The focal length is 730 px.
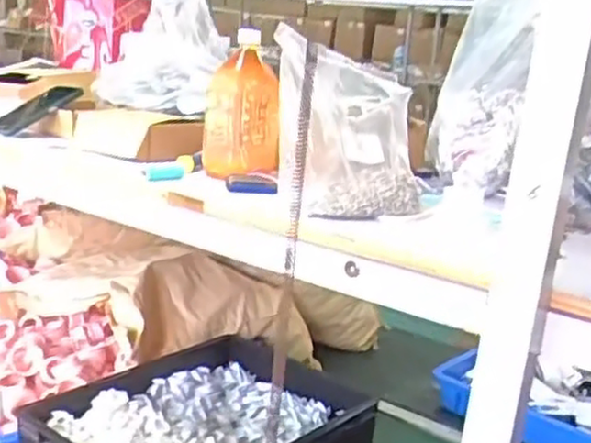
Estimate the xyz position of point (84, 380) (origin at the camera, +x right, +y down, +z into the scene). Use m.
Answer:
(-0.352, 0.265, 1.219)

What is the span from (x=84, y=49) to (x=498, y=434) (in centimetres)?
127.1

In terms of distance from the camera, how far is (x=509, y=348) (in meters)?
0.612

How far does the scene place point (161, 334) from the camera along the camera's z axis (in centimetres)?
136.0

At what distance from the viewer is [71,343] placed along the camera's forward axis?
1377 mm

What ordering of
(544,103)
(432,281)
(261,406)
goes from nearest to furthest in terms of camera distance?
(544,103) → (432,281) → (261,406)

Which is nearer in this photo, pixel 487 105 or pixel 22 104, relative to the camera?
pixel 487 105

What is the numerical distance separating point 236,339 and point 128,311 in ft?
0.886

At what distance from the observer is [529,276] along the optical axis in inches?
23.17

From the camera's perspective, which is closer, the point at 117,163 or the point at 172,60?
the point at 117,163

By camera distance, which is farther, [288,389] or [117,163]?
[288,389]

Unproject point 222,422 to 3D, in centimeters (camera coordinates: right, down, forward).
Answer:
(-11.9, 32.8, 119.9)

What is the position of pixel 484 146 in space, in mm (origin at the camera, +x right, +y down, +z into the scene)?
(264, -105, 1033)

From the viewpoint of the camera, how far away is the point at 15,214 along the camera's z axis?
170.8cm

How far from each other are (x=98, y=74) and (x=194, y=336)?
55.4 cm

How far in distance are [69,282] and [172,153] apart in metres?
0.489

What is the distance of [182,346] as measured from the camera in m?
1.382

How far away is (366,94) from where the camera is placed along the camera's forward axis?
0.949m

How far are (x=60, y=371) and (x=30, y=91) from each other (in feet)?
1.652

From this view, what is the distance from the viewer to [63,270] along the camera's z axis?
4.952 ft

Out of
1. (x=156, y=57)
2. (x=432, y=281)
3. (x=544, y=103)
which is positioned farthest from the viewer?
(x=156, y=57)

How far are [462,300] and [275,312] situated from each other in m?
0.928

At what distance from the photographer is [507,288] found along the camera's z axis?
603 mm
